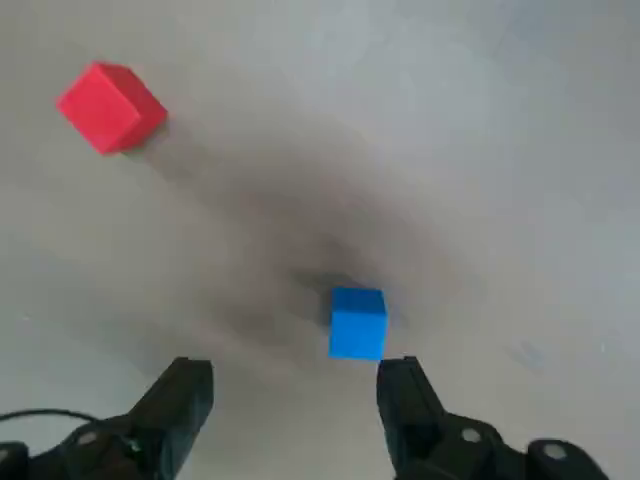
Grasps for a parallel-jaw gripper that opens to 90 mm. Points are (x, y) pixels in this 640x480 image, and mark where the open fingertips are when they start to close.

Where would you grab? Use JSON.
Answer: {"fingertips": [[106, 162], [135, 45]]}

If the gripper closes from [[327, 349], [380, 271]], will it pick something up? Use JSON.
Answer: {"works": true}

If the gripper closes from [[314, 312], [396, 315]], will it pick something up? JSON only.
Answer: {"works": true}

